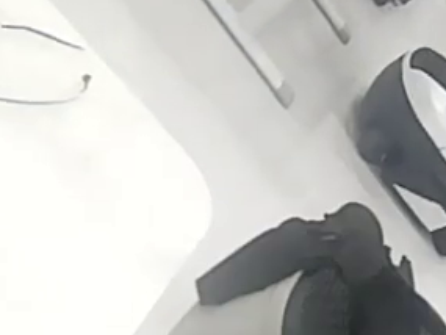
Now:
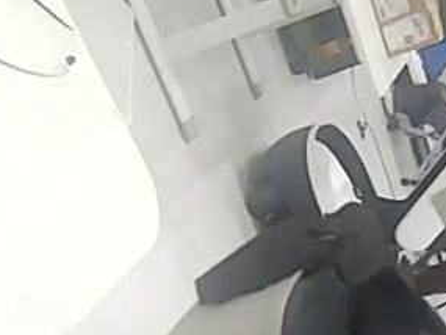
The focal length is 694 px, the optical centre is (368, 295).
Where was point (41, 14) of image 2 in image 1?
[48, 44]
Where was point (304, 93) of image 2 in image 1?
[393, 21]
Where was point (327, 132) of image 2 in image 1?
[422, 56]
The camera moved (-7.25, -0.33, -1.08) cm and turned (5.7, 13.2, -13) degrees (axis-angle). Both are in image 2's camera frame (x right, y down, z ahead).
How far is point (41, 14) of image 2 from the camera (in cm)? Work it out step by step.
Same point in image 1: (48, 44)
Lens distortion: small
Corrected for the turn = (48, 44) rotated by (-5.7, -13.2, 13) degrees = (-86, 1)
Shift in x = -86 − 41 = -127 px
Pixels from centre = -86 − 368 = -454 px
Depth = (focal length × move right − pixels from centre × move ahead) / shift = (694 × (-7.25) − (-454) × (-1.08)) / (-127) = (-5031.5 − 490.32) / (-127) = -5521.82 / (-127) = 43.5 cm
